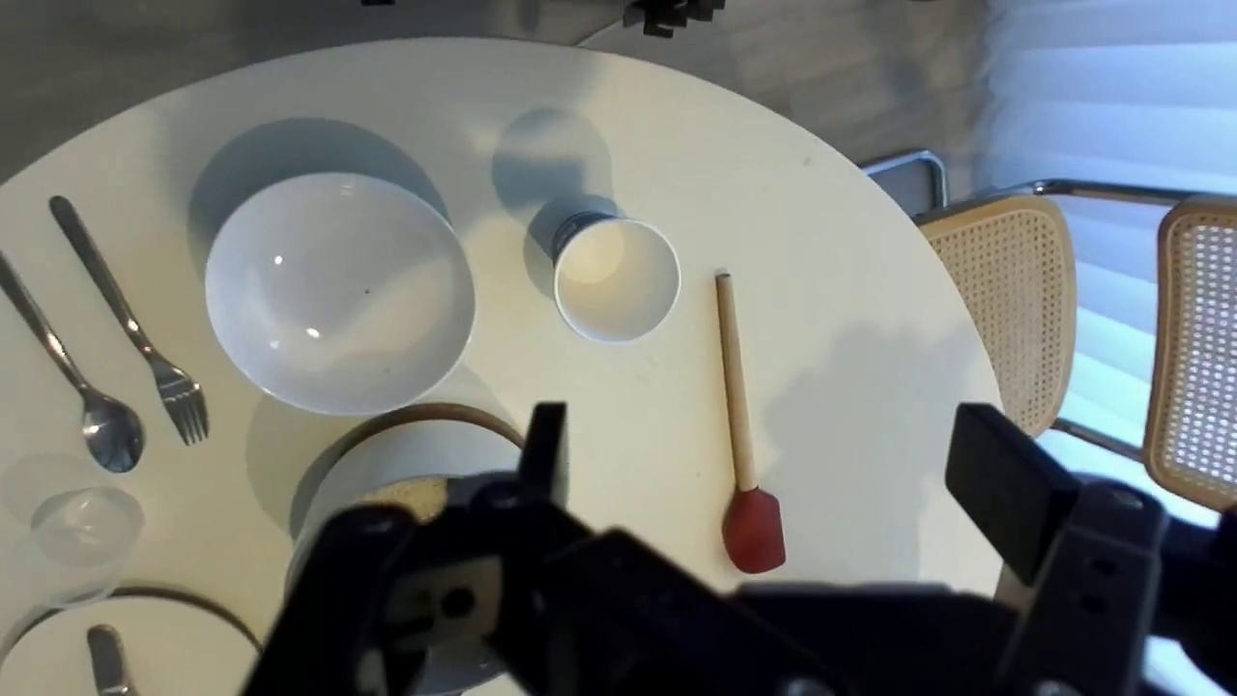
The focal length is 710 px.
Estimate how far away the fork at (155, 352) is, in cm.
50.4
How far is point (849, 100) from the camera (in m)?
1.429
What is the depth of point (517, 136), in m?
0.536
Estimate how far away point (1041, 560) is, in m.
0.127
